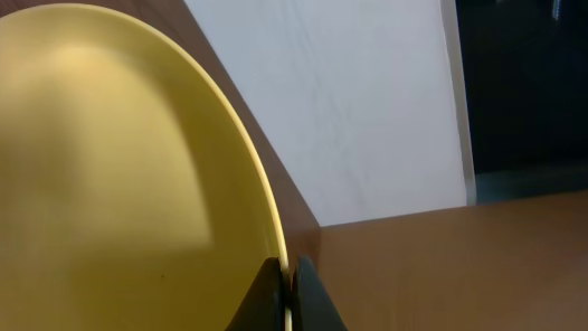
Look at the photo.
Range to the yellow plate at (75, 191), in inches? Leave out the unit.
5
Which is further off, the spot at pixel (200, 43) or the spot at pixel (51, 82)?
spot at pixel (200, 43)
Please determine whether the spot at pixel (27, 320) is closer to the camera than the spot at pixel (337, 62). Answer yes or no.
yes
Estimate how far from the lens the spot at pixel (312, 38) is. (in inches) Leave out the unit.
22
Estimate, in the real 3D scene, the distance from the spot at pixel (312, 38) to the yellow plate at (75, 191). (in inches) Leave out the unit.
20
i need the depth for the spot at pixel (391, 320)
(in inches) Leave out the unit.
29
What's the depth of the spot at pixel (474, 240) in this frame, in inches? Leave out the unit.
31
